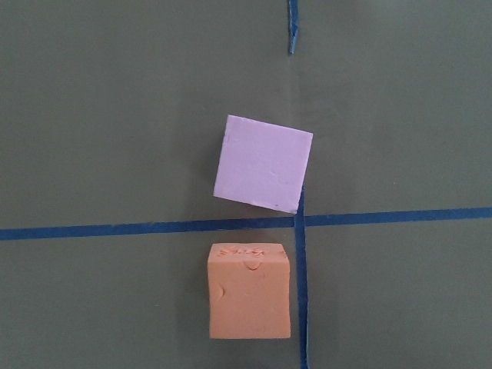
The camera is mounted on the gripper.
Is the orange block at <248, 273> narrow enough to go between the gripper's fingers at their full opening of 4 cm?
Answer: No
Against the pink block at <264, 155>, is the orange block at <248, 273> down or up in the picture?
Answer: Down
